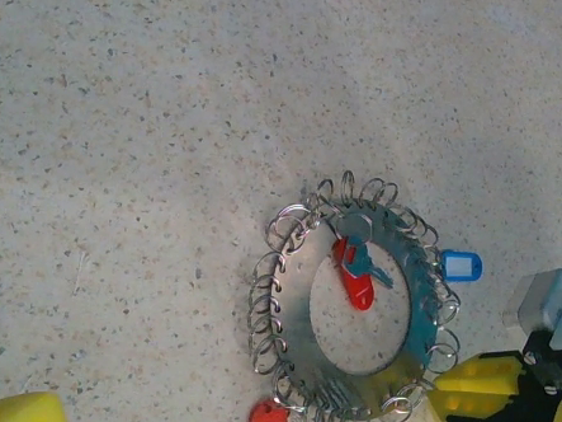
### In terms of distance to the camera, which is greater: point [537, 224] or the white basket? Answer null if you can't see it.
null

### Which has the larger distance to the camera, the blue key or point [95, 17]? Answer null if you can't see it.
the blue key

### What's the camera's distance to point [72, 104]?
9.5 inches

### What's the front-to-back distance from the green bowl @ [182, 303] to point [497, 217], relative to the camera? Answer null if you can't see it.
null

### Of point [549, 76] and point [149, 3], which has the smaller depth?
point [149, 3]

